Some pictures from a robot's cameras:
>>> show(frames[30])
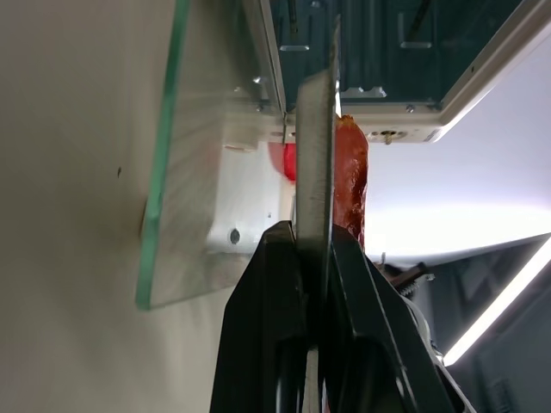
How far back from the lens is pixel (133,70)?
12.9 cm
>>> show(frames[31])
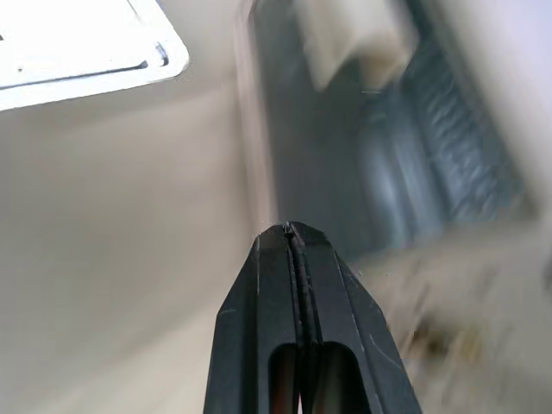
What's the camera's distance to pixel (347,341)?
5.8 cm
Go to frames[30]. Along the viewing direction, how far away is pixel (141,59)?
13.3 cm
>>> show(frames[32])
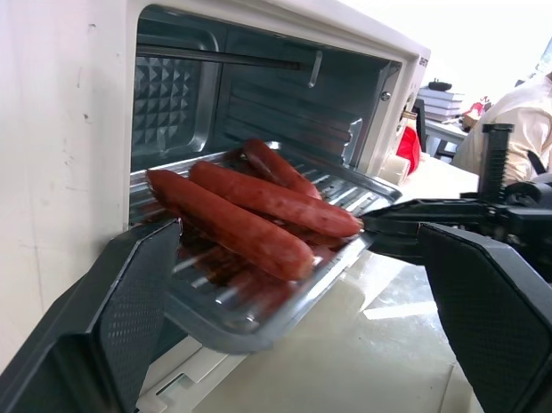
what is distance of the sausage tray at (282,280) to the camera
17.3 cm
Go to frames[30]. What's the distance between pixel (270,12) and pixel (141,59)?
13.3 cm
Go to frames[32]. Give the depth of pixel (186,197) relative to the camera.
20.1 cm
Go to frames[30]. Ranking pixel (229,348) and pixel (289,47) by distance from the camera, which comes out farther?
Pixel (289,47)
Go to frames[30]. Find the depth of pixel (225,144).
21.2 cm
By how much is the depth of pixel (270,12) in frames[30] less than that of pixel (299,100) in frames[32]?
11.6 cm
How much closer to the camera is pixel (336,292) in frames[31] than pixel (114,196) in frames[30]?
5.8 cm
